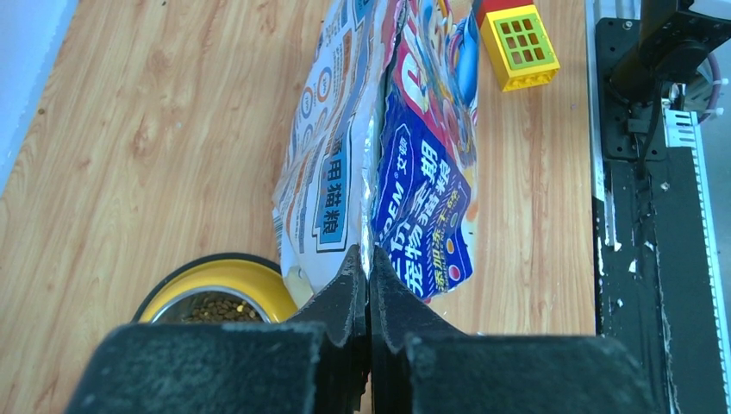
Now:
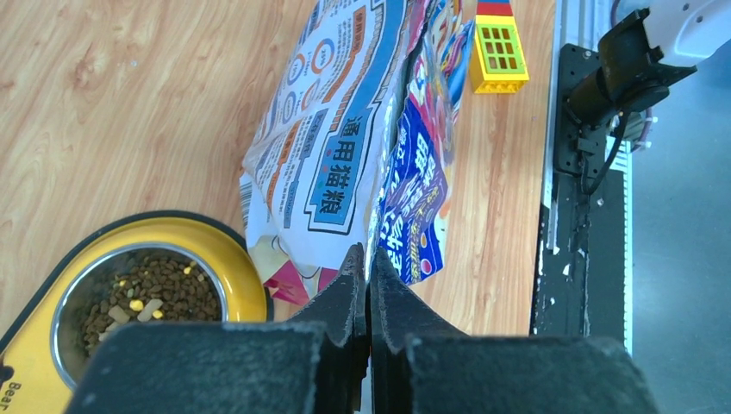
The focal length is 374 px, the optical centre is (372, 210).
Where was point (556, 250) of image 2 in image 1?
[617, 246]
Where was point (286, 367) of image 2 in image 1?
on the gripper
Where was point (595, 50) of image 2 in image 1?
[637, 18]
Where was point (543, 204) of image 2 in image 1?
[595, 198]
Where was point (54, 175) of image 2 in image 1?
[126, 234]
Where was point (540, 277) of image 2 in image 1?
[601, 277]
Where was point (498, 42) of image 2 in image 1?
[520, 35]
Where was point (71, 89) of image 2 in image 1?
[132, 157]
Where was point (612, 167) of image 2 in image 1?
[675, 144]
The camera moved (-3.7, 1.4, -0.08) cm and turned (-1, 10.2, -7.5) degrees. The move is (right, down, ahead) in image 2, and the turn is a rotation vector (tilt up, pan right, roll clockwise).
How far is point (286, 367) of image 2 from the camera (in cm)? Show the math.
Same point in image 1: it moves with the camera, so can't triangulate
Estimated depth ≈ 3.2 cm
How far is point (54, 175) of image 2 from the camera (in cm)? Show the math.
Same point in image 1: (126, 234)
Lens distortion: small
Without the rotation = (126, 234) rotated by (1, -10.2, 7.5) degrees = (16, 189)
Shift in x = 16 − 54 = -38 px
Pixels from centre = 16 − 372 = -356 px
Depth = (focal length × move right − pixels from centre × move ahead) / shift = (374 × (-3.7) − (-356) × (-0.08)) / (-38) = (-1383.8 − 28.48) / (-38) = -1412.28 / (-38) = 37.2 cm
